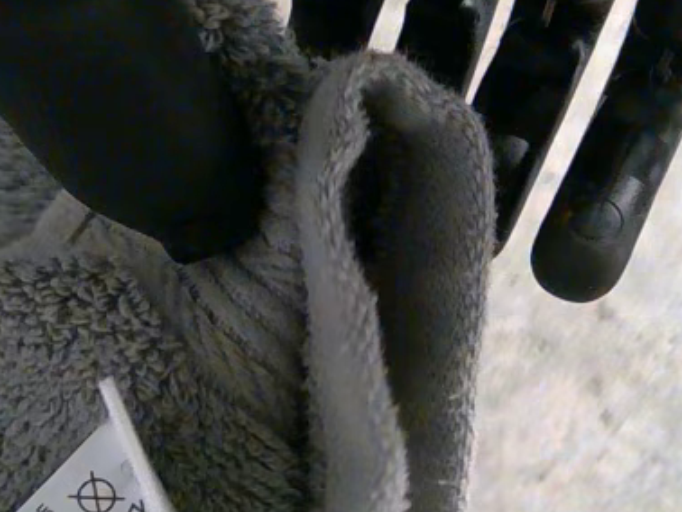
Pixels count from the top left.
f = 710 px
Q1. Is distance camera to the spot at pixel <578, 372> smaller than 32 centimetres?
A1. No.

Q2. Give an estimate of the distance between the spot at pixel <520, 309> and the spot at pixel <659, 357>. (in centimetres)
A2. 11.4

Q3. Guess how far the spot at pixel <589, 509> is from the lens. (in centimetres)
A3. 49.1

